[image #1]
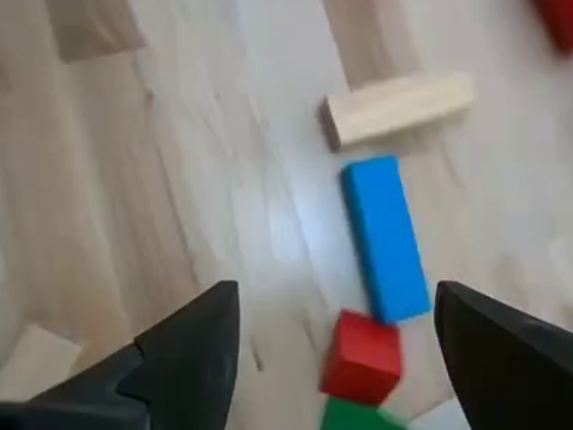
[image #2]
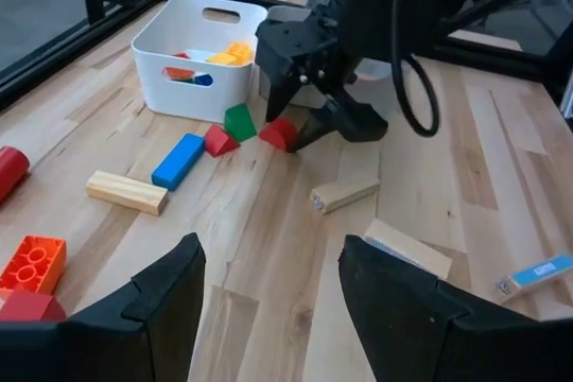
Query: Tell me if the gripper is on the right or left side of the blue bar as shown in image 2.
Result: right
